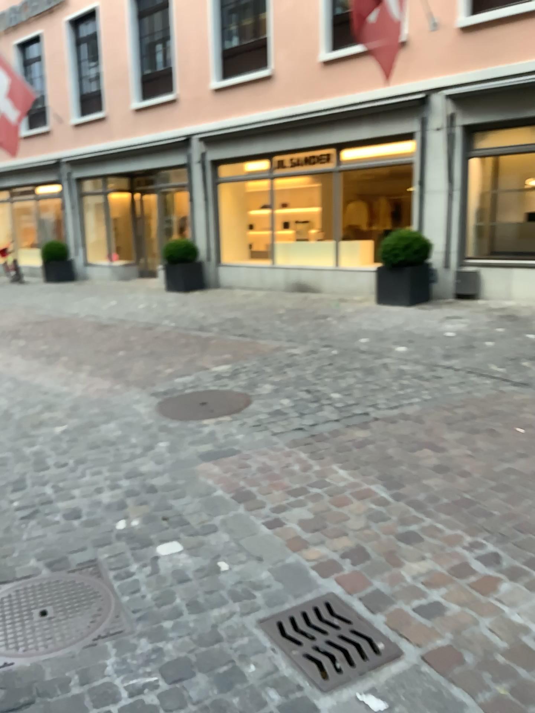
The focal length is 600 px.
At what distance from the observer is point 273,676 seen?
68.1 inches

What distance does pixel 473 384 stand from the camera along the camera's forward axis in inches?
180

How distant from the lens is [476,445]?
132 inches

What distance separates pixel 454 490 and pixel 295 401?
175cm

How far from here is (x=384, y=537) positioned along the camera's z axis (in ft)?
8.06

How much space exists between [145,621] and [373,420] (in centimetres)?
223

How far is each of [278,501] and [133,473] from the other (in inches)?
34.2

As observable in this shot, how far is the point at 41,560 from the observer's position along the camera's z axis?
240 centimetres

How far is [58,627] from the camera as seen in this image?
6.56ft

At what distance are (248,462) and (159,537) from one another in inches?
34.6

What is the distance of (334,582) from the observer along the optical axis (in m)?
2.19

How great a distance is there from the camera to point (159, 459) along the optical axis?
3.43 m

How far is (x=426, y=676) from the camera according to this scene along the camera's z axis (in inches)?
66.9

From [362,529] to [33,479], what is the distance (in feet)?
5.78

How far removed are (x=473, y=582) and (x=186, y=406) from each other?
2694 mm

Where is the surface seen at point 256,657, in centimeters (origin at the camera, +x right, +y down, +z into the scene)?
(-3, 93, 181)

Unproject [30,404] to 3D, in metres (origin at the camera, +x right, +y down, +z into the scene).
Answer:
(-1.85, 0.43, 4.71)

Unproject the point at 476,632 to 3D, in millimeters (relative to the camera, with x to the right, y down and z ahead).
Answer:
(653, 882, 1863)
